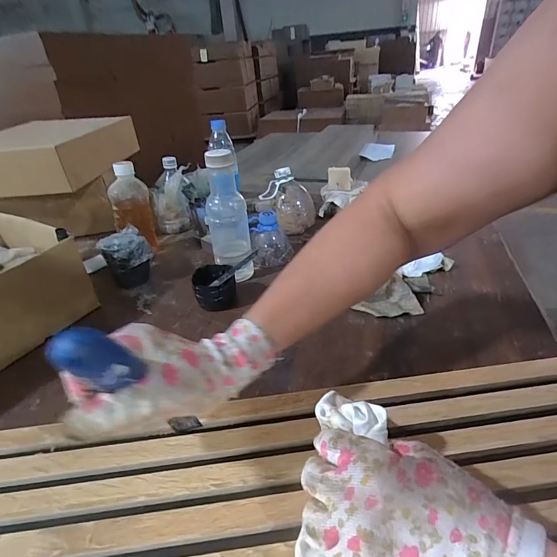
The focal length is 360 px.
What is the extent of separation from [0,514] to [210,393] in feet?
0.624

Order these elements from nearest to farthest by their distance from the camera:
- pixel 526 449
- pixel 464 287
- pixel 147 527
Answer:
1. pixel 147 527
2. pixel 526 449
3. pixel 464 287

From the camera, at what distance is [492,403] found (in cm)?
32.3

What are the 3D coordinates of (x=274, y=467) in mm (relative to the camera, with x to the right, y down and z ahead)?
(-3, 152, 288)

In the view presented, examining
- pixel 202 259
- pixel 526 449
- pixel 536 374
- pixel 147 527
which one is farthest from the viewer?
pixel 202 259

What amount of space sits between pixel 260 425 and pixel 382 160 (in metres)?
1.293

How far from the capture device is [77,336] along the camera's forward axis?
0.181 meters

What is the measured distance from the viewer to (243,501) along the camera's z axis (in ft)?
0.877

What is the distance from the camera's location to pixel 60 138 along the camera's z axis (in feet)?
2.917

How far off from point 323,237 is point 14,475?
331mm

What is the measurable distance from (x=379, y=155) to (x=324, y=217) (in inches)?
32.06

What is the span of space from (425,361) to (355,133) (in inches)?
54.86

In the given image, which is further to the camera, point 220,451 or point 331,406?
point 220,451

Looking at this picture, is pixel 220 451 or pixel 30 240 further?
pixel 30 240

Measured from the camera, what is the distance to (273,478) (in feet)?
0.924

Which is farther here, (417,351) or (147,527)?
(417,351)

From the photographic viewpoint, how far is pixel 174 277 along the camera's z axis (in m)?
0.624

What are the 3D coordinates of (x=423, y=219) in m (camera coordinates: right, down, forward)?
(0.125, -0.051, 0.306)

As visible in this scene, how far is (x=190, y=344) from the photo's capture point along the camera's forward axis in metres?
0.258

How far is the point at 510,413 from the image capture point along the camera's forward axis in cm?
31.3

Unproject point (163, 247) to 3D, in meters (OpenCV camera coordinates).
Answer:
(-0.235, -0.064, 0.732)

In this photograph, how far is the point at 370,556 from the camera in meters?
0.201

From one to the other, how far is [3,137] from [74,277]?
0.538 metres
